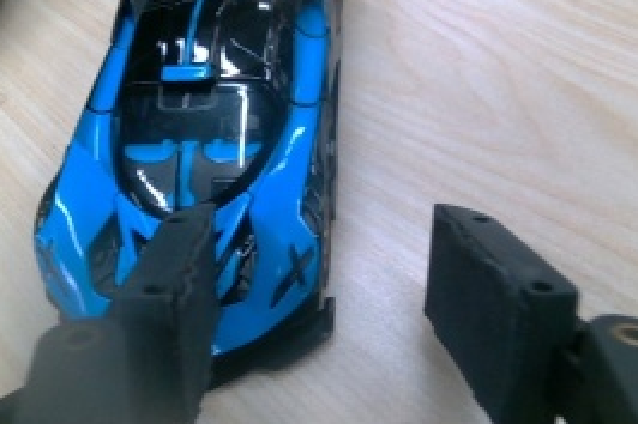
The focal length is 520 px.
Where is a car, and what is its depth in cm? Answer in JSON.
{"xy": [209, 123], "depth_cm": 12.2}
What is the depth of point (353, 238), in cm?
13.1
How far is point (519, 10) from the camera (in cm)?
15.9
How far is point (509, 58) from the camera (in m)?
0.15
